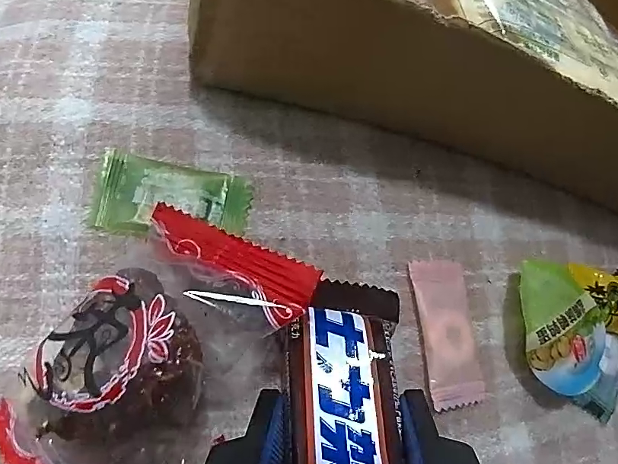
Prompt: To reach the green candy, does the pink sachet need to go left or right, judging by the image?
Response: left

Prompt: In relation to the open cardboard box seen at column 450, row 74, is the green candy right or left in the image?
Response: left

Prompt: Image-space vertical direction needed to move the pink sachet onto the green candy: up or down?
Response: up

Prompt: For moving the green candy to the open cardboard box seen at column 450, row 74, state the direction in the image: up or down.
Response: up

